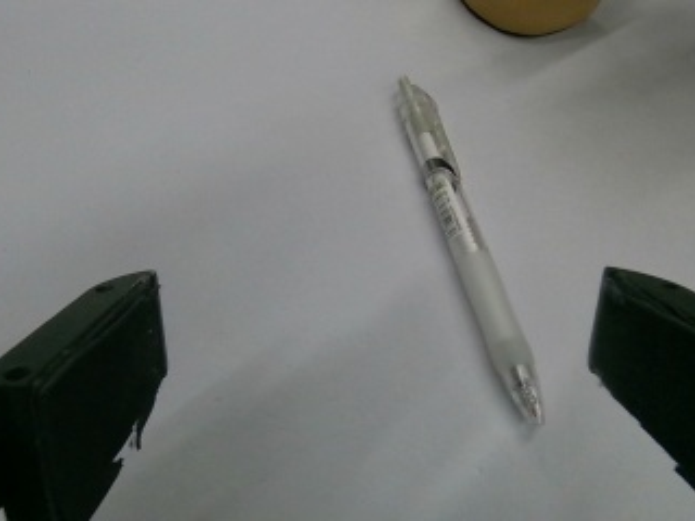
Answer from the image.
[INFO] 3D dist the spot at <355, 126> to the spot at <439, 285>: 0.080 metres
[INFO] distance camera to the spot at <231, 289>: 0.147 metres
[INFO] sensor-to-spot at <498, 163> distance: 0.197 metres
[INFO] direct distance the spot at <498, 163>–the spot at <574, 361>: 0.086 metres
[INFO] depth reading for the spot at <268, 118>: 0.193 metres
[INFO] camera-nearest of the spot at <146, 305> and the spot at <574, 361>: the spot at <146, 305>
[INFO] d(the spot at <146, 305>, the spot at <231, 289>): 0.066 metres
